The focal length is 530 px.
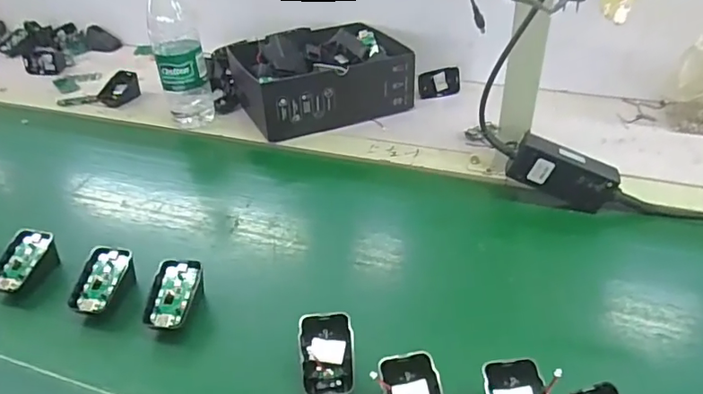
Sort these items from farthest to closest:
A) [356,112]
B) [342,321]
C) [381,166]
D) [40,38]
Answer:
[40,38]
[356,112]
[381,166]
[342,321]

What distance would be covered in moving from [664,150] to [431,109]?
1.059 feet

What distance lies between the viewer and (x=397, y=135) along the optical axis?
76.3 centimetres

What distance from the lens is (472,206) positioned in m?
0.67

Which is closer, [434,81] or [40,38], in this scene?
[434,81]

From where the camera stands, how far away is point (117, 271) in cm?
53.5

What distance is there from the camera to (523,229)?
2.163 ft

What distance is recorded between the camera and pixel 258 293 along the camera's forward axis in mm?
543

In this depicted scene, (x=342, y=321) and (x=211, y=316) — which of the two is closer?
(x=342, y=321)

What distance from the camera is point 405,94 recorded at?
810mm

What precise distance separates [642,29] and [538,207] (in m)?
0.39

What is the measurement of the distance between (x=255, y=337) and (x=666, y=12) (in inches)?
29.70

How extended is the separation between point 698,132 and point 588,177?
281mm

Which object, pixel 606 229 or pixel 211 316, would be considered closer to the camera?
pixel 211 316

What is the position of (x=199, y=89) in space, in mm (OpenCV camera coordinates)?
(-233, -165, 814)

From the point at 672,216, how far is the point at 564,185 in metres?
0.13

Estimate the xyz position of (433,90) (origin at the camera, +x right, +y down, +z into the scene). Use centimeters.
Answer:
(13.6, -17.6, 88.3)

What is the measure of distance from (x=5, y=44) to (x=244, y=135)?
0.69m

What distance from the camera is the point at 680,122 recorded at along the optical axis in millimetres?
757

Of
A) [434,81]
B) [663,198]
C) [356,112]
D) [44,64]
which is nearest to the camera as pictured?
[663,198]

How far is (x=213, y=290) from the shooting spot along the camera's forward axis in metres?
0.55

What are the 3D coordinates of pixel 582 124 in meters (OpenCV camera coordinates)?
(0.343, -0.107, 0.790)

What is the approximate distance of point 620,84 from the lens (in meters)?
0.87
